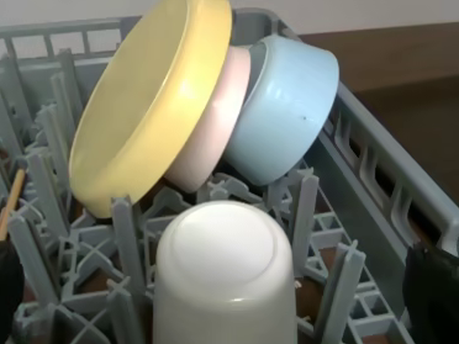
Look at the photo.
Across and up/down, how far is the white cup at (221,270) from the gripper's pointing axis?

right 6mm; down 50mm

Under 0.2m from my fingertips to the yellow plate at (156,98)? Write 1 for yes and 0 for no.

1

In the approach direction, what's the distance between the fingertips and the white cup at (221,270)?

46mm

